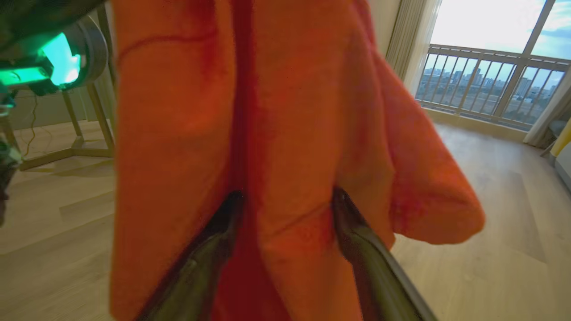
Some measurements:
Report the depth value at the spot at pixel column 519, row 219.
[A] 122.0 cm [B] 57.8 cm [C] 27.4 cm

A

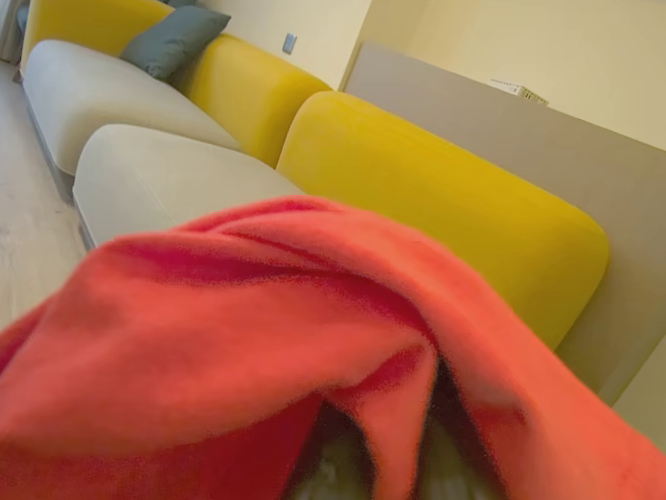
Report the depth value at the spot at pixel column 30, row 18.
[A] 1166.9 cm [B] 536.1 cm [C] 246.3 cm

C

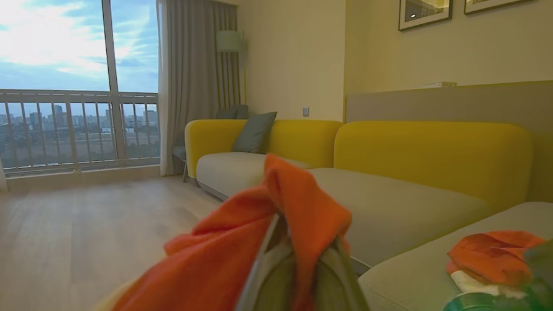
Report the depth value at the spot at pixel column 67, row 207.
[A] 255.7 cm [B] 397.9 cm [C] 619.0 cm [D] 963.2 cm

A

